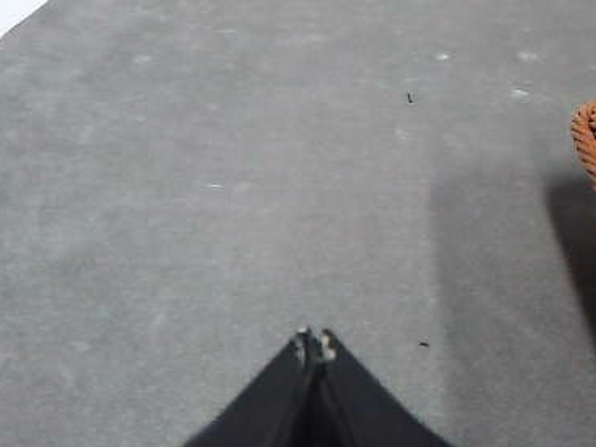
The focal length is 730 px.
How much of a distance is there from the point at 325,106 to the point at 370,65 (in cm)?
8.0

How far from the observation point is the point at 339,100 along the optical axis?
1.634 feet

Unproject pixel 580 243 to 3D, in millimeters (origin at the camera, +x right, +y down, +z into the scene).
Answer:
(139, 10, 356)

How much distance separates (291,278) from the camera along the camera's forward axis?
0.340 metres

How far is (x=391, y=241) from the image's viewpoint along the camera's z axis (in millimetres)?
362

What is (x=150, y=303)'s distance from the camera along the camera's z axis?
0.328 metres

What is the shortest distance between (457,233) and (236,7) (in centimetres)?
40.1

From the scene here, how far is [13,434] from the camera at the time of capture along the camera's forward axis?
0.269 m

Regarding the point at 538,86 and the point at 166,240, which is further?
the point at 538,86

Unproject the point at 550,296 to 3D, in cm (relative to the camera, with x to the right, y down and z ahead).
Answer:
(11.2, 3.3, 32.4)

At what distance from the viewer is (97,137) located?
0.463 m

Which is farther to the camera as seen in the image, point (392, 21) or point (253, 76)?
point (392, 21)

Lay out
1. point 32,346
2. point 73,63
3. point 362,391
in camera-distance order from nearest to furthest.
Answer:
point 362,391 < point 32,346 < point 73,63

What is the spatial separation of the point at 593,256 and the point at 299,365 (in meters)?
0.273

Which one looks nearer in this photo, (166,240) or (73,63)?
(166,240)

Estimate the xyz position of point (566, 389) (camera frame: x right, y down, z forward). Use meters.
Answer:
(0.103, 0.064, 0.279)

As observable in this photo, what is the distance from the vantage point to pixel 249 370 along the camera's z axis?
0.292 meters

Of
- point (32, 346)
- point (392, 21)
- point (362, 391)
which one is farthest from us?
point (392, 21)

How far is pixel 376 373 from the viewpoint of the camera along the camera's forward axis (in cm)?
28.9

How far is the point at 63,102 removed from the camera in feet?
1.661

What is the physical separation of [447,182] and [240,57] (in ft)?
0.778

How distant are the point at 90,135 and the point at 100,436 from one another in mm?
244

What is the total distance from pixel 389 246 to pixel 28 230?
0.184m
